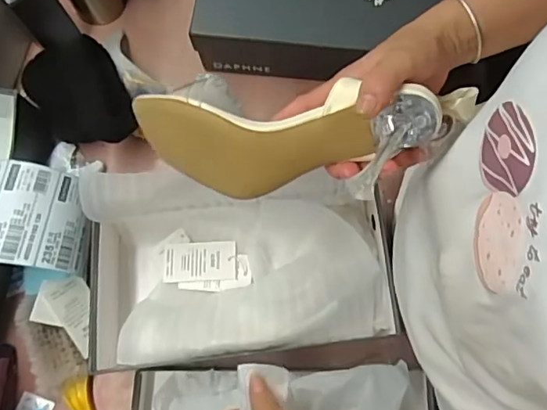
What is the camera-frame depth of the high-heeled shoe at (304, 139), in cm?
37.6
